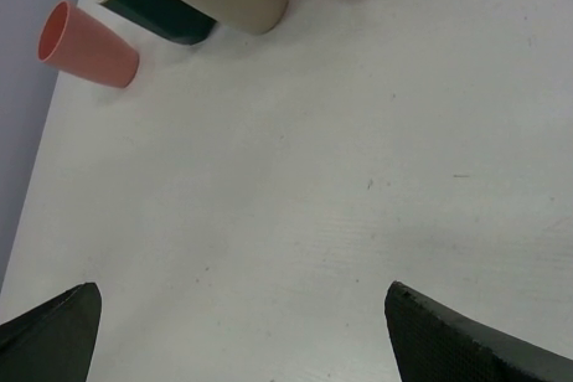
the pink cup located at (76, 44) size along longest axis (cm) ... 12
gripper opening for the pink cup located at (76, 44) (cm) ... 7
the pink cup located at (76, 44) camera distance (cm) ... 56
